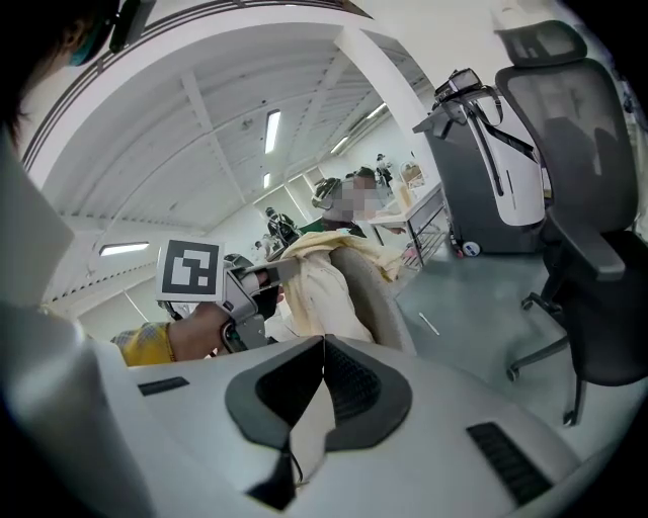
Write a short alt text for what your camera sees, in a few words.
Fisheye view of a bright indoor workspace
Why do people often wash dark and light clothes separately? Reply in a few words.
To stop dyes from running
How far is the spot at [310, 248] from where the picture was taken?
0.25 m
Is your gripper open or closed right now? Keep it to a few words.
Closed, or nearly so
Depth of the spot at [233, 228] from the viewer?
4.83 m
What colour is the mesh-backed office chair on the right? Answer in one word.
Black
Distance from the spot at [195, 228] to the garment at [314, 283]?
5.65 m
So how much further back is the spot at [434, 144] than the garment at [314, 283], then?
0.48 m
